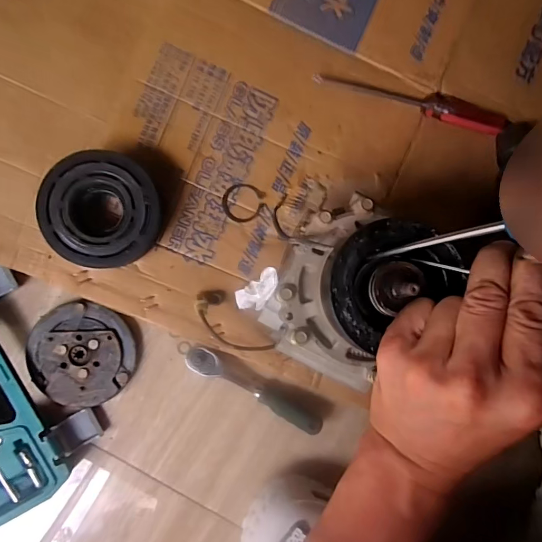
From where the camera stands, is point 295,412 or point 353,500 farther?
point 295,412

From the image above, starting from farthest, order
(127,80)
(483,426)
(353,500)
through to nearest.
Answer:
(127,80) > (353,500) > (483,426)

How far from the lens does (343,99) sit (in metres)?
0.408

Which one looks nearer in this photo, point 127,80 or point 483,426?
point 483,426

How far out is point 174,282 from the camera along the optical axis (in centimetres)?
39.9

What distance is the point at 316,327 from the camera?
0.988ft

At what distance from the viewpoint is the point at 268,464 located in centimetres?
42.5

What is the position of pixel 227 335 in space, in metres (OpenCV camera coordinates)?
(-0.043, 0.064, 0.406)

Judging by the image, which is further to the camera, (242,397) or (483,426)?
(242,397)

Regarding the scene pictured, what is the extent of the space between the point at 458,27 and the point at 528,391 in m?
0.382

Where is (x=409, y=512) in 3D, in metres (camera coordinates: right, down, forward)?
(0.074, 0.130, 0.219)

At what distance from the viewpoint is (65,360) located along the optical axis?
15.45 inches

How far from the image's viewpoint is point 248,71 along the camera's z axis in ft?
1.306

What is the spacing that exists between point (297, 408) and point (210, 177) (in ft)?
0.810

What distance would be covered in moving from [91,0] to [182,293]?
11.29 inches

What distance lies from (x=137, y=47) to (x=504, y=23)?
1.202 ft

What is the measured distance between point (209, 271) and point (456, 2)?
0.365 metres

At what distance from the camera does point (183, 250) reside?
1.319 ft

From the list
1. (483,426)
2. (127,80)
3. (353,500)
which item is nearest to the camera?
(483,426)

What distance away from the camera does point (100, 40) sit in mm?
383

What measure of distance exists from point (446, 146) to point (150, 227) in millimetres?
299

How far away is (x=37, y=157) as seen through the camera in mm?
381

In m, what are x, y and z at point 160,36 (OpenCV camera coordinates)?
(-0.107, -0.226, 0.392)
